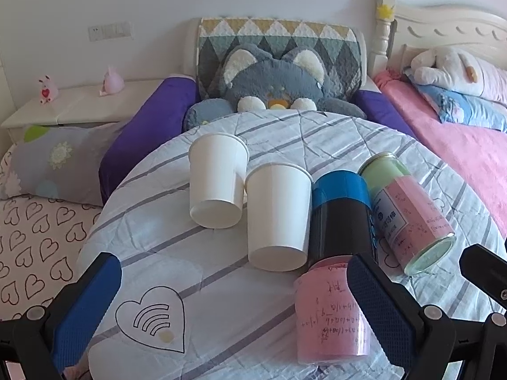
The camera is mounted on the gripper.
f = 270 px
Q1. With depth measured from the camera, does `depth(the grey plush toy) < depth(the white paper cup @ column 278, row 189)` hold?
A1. No

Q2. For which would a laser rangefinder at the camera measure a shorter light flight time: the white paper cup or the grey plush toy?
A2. The white paper cup

